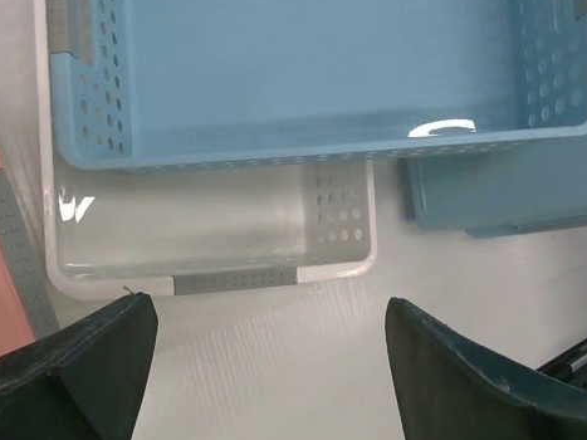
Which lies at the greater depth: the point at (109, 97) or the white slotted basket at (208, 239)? the white slotted basket at (208, 239)
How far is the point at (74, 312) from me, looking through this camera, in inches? 12.6 in
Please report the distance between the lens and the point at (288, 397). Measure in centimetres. 39.2 cm
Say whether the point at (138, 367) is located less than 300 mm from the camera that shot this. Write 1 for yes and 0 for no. 1
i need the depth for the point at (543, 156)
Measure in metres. 0.329 m
